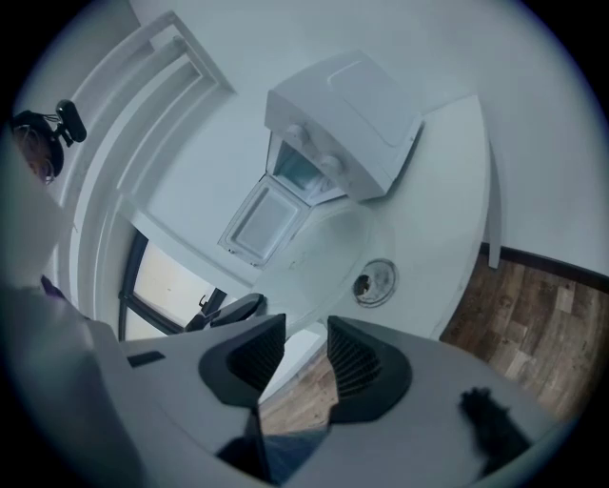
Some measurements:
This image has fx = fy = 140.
Question: depth from camera for pixel (x=347, y=327)
[cm] Round it.
Answer: From where the picture was taken, pixel (x=347, y=327) is about 8 centimetres away.

Question: Of the two, pixel (x=218, y=146) and pixel (x=370, y=259), which one is farther back?
Answer: Depth comparison of pixel (x=218, y=146) and pixel (x=370, y=259): the farther is pixel (x=218, y=146).

Question: Give me the range from the camera to pixel (x=222, y=255). [cm] Round it.
Answer: The range from the camera to pixel (x=222, y=255) is 76 centimetres.

Question: Pixel (x=384, y=241) is how far from the camera? [cm] Round it.
Answer: Looking through the camera, pixel (x=384, y=241) is about 19 centimetres away.

Question: How far from the camera would you say pixel (x=202, y=251) is? [cm] Round it.
Answer: The camera sees pixel (x=202, y=251) at a depth of 73 centimetres.

Question: Find the distance between pixel (x=239, y=266) and the camera. [cm] Round it.
Answer: The depth of pixel (x=239, y=266) is 80 centimetres.

